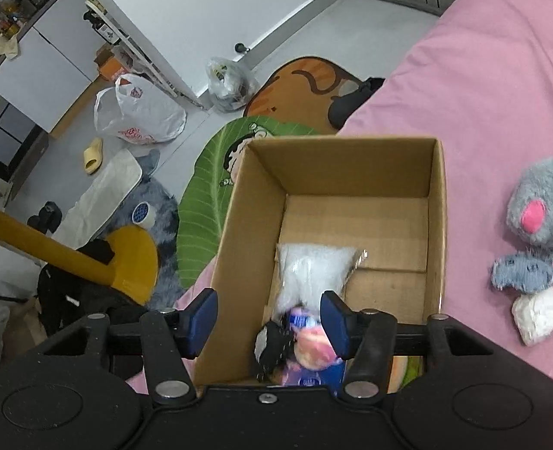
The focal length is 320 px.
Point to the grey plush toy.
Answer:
(552, 210)

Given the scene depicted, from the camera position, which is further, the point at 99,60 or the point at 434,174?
the point at 99,60

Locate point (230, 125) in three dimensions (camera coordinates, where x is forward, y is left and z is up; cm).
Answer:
(109.8, 16.3, 35.3)

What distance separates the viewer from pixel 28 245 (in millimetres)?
692

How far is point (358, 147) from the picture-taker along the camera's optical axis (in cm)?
22.5

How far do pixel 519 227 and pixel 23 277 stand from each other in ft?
5.300

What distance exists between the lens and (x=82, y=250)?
41.11 inches

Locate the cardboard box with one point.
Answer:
(436, 210)

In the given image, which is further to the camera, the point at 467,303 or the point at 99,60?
the point at 99,60

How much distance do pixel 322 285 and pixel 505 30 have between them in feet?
1.324

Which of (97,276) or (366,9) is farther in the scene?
(366,9)

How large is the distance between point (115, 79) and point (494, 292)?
5.770 feet

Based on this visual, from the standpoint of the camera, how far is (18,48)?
1.278 metres

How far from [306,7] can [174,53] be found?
2.030 feet

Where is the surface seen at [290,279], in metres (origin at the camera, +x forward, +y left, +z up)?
(0.256, -0.011, -0.044)

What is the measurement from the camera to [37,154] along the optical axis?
1.942 metres

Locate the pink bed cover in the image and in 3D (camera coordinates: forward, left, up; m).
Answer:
(518, 76), at (0.264, -0.281, 0.168)

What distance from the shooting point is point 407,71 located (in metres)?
0.336

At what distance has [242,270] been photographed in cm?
25.4

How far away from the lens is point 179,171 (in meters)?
1.116
